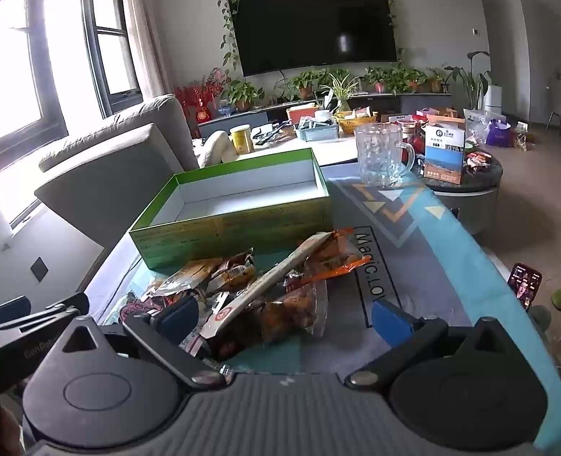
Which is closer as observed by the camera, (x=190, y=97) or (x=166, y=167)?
(x=166, y=167)

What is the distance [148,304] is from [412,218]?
35.7 centimetres

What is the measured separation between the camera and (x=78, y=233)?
1.199m

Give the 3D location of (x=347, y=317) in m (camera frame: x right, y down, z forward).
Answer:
(0.064, 0.086, 0.242)

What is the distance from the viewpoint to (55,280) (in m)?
0.956

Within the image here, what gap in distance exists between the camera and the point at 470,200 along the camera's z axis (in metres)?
0.773

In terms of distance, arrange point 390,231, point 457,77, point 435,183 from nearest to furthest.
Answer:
1. point 390,231
2. point 435,183
3. point 457,77

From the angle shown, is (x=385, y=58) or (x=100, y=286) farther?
(x=385, y=58)

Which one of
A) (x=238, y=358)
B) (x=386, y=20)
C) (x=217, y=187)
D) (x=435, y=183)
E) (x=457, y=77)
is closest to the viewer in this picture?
(x=238, y=358)

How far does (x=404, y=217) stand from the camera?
36.4 centimetres

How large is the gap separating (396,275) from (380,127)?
0.292m

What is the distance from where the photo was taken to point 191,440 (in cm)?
3.4

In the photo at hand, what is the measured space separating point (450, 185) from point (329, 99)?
85.2 cm

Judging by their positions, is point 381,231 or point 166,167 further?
point 166,167

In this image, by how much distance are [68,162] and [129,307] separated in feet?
2.362

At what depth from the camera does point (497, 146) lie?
1.863 metres

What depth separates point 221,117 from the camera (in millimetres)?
2466

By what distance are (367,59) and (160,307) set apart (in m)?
2.887

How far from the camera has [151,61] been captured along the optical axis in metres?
1.930

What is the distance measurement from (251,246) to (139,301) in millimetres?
158

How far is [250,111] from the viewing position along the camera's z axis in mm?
2417

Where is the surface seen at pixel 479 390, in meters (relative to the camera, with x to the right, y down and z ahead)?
(0.045, 0.037, 0.040)

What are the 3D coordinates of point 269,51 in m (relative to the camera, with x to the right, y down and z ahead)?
(-0.115, -1.729, 2.234)
